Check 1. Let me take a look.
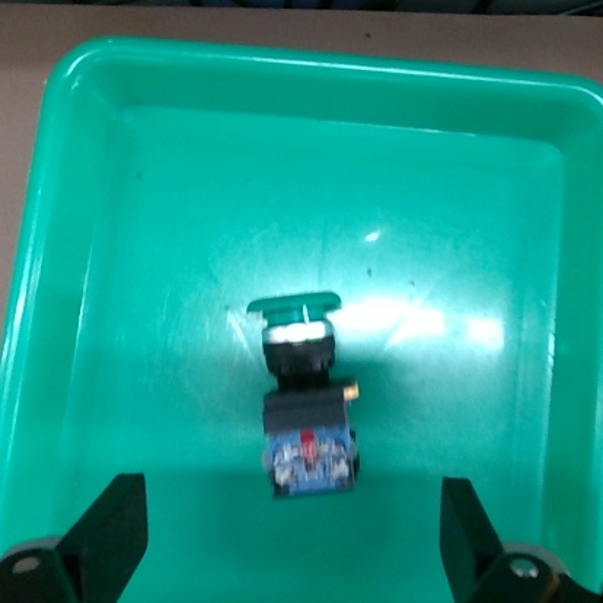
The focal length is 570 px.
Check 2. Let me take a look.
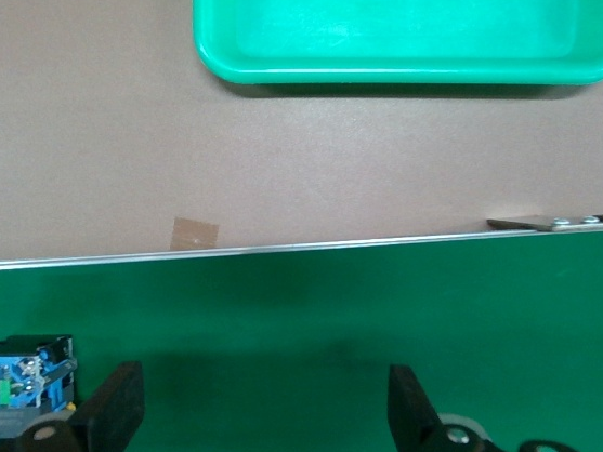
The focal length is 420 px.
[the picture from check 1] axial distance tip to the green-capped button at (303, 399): 6 centimetres.
